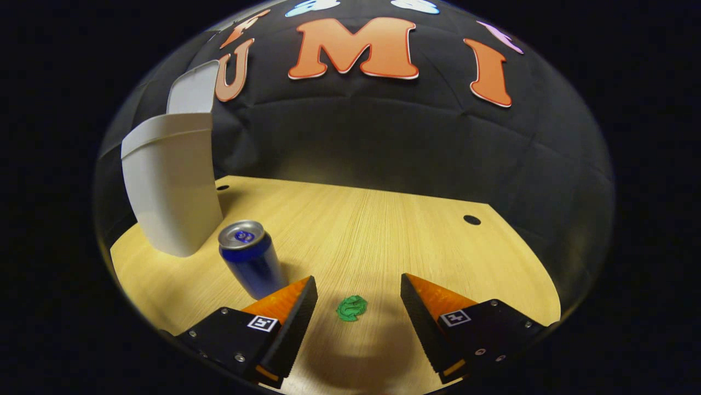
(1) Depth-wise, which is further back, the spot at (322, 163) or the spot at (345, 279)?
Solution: The spot at (322, 163)
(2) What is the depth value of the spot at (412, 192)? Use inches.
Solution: 20.6 in
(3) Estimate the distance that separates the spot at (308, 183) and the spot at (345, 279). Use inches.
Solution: 16.3 in
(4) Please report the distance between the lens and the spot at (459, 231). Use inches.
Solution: 13.8 in
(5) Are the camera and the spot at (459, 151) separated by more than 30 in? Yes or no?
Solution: No
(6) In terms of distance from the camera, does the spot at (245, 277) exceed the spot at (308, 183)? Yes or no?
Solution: No
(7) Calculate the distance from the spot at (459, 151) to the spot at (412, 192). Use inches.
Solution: 8.1 in
